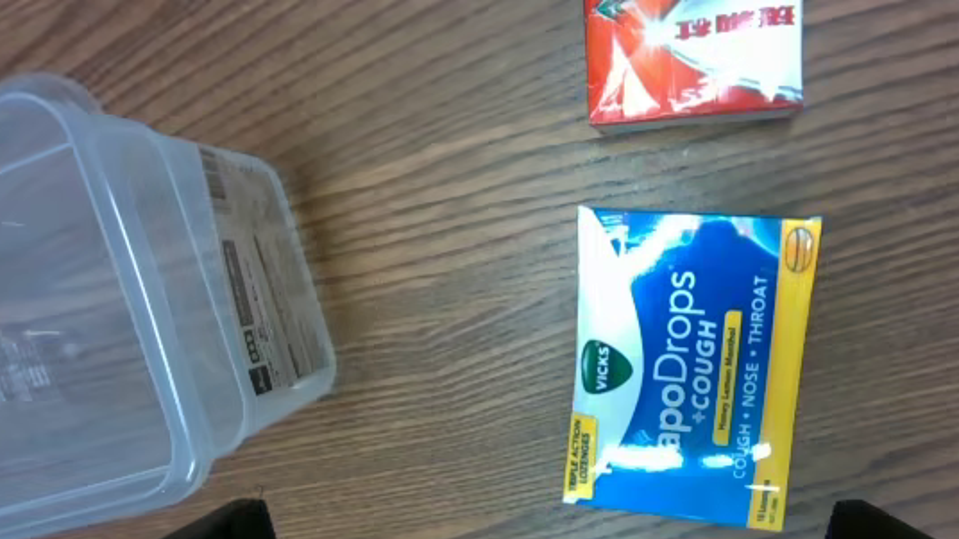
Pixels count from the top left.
In the image, to move the yellow label near <584, 423> to the red box near <695, 61>, is the direction down or up? up
Which way do we move the red box near <695, 61> to line it up with the gripper, right or left in the photo? left
is the yellow label near <584, 423> right of my fingertips? (Y/N) Y.
